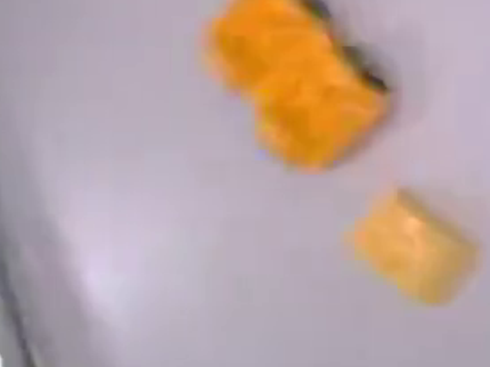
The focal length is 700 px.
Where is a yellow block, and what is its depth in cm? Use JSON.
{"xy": [407, 244], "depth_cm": 32.6}
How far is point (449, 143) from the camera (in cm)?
32.6
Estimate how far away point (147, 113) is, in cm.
40.7
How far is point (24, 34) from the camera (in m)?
0.455
